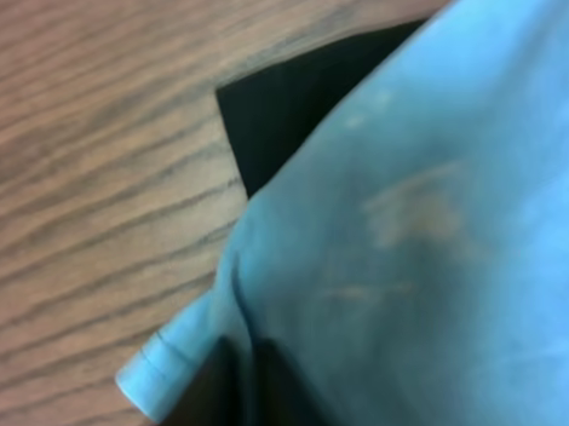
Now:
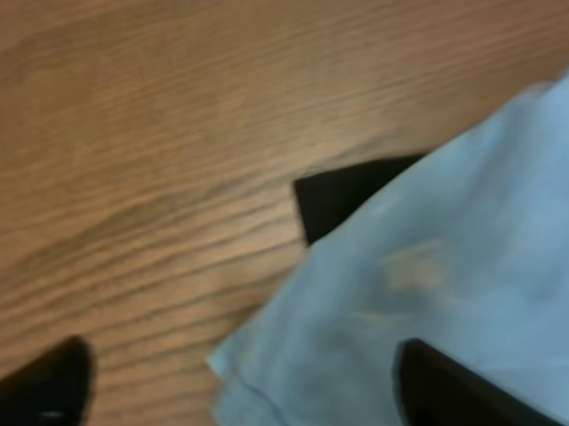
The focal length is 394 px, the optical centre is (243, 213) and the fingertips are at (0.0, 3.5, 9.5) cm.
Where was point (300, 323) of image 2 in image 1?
[246, 310]
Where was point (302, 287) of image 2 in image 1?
[242, 258]
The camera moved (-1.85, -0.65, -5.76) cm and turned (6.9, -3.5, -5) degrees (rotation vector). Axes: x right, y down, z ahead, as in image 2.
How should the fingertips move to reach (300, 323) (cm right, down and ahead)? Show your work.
In image 1: (246, 310)
Lens distortion: small
With the camera's turn undone = (246, 310) rotated by (-6.9, 3.5, 5) degrees = (260, 363)
Parallax in x = 260 - 300 = -40 px
Pixels from centre = 260 - 243 = 17 px
Depth = (focal length · move right - pixels from centre · move ahead) / parallax = (394 · (-1.85) - 17 · (-5.76)) / (-40) = (-728.9 - (-97.92)) / (-40) = -630.98 / (-40) = 15.8 cm
Right of the camera = (x - centre x) · depth / focal length = (300 - 243) · 15.8 / 394 = 2.3 cm
Down from the camera = (y - centre y) · depth / focal length = (323 - 213) · 15.8 / 394 = 4.4 cm
From the fingertips = (right, down, depth) - fingertips = (2.3, 4.4, 15.8) - (0.0, 3.5, 9.5) = (2.3, 0.9, 6.3) cm
Between the fingers? no
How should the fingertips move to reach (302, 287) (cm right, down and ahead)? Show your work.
In image 1: (242, 258)
Lens distortion: small
With the camera's turn undone = (242, 258) rotated by (-6.9, 3.5, 5) degrees = (260, 308)
Parallax in x = 260 - 302 = -42 px
Pixels from centre = 260 - 243 = 17 px
Depth = (focal length · move right - pixels from centre · move ahead) / parallax = (394 · (-1.85) - 17 · (-5.76)) / (-42) = (-728.9 - (-97.92)) / (-42) = -630.98 / (-42) = 15.0 cm
Right of the camera = (x - centre x) · depth / focal length = (302 - 243) · 15.0 / 394 = 2.2 cm
Down from the camera = (y - centre y) · depth / focal length = (287 - 213) · 15.0 / 394 = 2.8 cm
From the fingertips = (right, down, depth) - fingertips = (2.2, 2.8, 15.0) - (0.0, 3.5, 9.5) = (2.2, -0.7, 5.5) cm
Between the fingers? no
